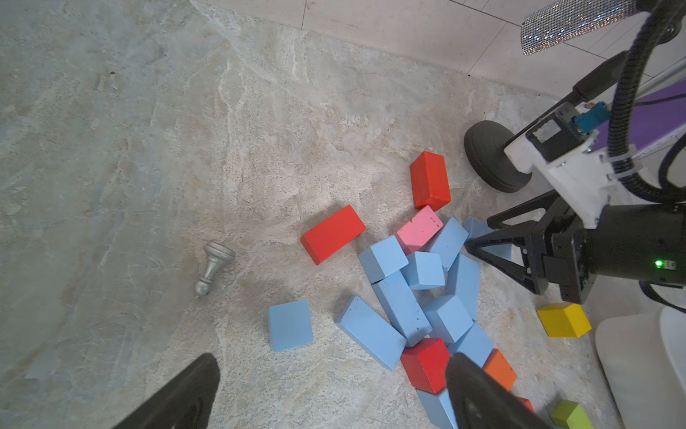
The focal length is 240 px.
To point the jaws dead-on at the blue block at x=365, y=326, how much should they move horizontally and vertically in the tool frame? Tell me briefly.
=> Go 2.7 cm to the right and 7.6 cm down.
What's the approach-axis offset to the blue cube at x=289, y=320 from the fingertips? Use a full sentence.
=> Counting only the direction the gripper points, the blue cube at x=289, y=320 is ahead of the jaw tips by 6.2 cm.
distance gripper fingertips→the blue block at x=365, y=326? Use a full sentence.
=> From the fingertips, the distance to the blue block at x=365, y=326 comes to 11.5 cm.
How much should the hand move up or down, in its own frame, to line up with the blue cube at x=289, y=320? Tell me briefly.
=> Shift 4.7 cm down.
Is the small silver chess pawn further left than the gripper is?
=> yes
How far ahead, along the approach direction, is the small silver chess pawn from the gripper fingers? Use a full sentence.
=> Depth-wise, along the approach, the small silver chess pawn lies in front of the fingers by 9.0 cm.
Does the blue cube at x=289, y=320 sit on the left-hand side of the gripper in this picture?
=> yes
